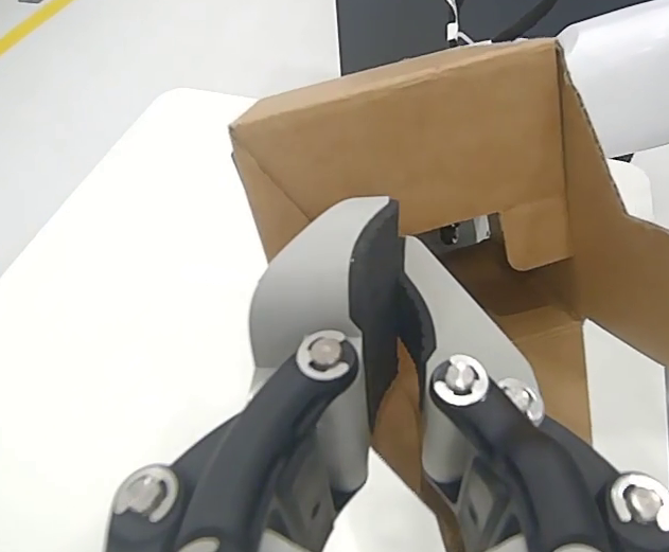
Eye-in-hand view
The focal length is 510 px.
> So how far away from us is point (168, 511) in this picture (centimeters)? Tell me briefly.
About 8.1cm from the camera.
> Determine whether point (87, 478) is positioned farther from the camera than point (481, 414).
Yes
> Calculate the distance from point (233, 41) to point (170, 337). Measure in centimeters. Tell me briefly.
Around 176.3cm.
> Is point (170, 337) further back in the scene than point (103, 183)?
No
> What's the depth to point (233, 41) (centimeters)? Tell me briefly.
Estimated at 192.2cm.
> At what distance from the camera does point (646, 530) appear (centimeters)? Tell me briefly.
The depth is 7.1cm.
